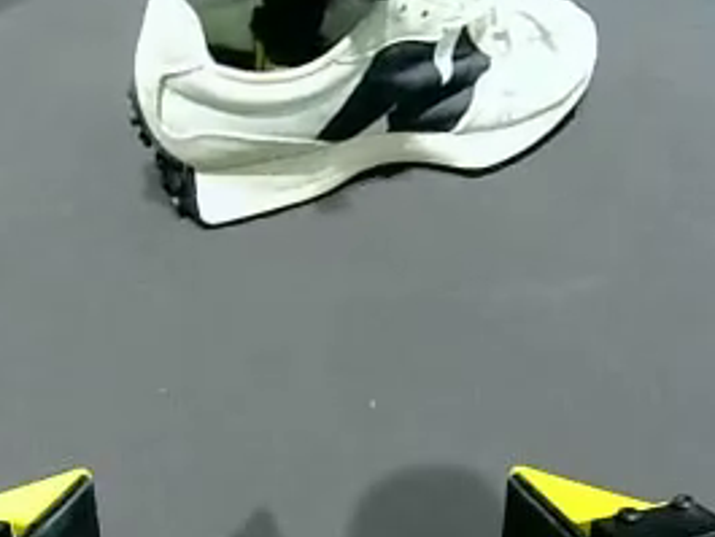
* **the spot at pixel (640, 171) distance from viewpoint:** 13 inches
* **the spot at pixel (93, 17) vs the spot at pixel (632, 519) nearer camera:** The spot at pixel (632, 519)
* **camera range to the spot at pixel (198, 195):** 11 inches
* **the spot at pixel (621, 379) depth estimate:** 10 inches
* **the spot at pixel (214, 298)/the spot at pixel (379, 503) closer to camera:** The spot at pixel (379, 503)
